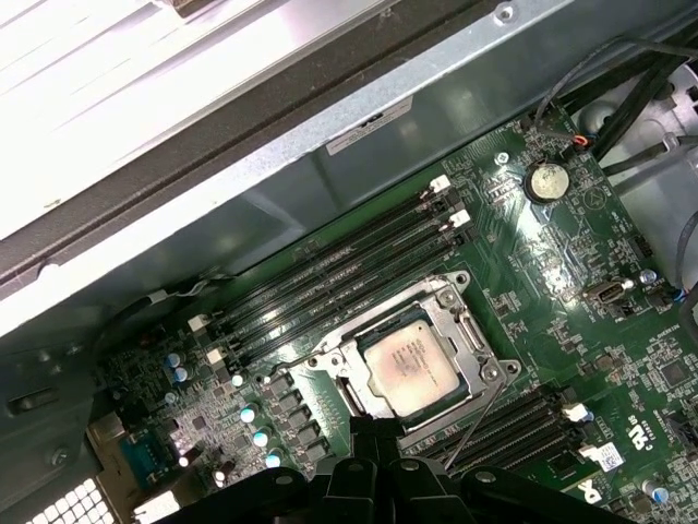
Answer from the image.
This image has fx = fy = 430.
What's the depth to the point at column 380, row 87? Roughly is fine. 93 millimetres
closer one? the point at column 510, row 302 / the point at column 71, row 437 the point at column 71, row 437
From the camera's point of view, which is nearer: the thin locking lever at pixel column 476, row 425 or the point at column 88, row 79? the thin locking lever at pixel column 476, row 425
how far away is the cpu at pixel column 410, row 372 from the camera in this shot
Roughly is fine. 230 millimetres
Compared with the point at column 200, row 195, is the point at column 616, row 490 closer to the camera? no
Estimate how far from the lens the point at column 208, row 46 is. Roughly is fine. 270 millimetres
